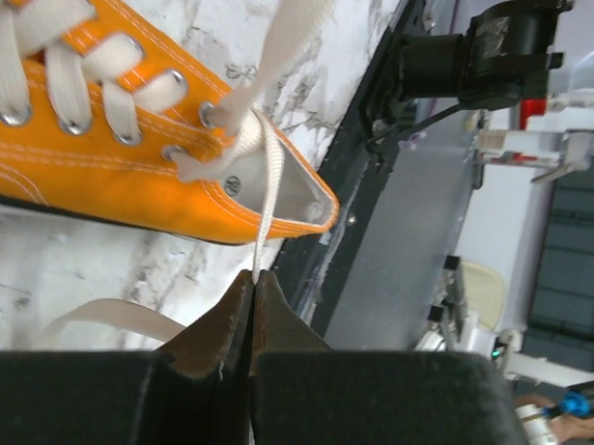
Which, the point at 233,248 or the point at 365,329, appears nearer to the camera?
the point at 233,248

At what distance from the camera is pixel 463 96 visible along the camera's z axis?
40.8 cm

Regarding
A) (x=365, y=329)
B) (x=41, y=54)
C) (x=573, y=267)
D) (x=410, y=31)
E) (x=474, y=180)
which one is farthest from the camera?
(x=573, y=267)

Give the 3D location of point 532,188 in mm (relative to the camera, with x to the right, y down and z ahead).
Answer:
(1345, -193, 2448)

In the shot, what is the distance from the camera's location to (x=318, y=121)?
341 mm

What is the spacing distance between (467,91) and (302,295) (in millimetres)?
249

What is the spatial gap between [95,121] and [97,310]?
0.100m

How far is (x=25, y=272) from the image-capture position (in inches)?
6.35

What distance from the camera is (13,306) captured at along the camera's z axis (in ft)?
0.521

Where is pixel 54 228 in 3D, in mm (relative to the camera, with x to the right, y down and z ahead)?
(-101, 2, 169)

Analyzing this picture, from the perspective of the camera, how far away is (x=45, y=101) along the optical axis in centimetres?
11.5

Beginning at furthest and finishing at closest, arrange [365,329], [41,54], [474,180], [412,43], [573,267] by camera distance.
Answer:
[573,267]
[474,180]
[365,329]
[412,43]
[41,54]

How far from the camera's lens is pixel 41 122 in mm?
117

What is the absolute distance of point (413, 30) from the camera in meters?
0.471

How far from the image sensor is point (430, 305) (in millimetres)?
777

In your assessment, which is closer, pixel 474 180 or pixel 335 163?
pixel 335 163

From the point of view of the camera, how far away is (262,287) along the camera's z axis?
0.406ft

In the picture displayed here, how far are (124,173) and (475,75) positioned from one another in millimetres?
352

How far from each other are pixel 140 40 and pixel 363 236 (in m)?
0.353

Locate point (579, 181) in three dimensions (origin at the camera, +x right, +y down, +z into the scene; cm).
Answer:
(155.3, -22.3, 235.9)

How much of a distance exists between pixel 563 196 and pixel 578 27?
2353 mm

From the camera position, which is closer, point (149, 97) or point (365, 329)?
point (149, 97)

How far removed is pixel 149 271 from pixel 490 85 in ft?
1.124
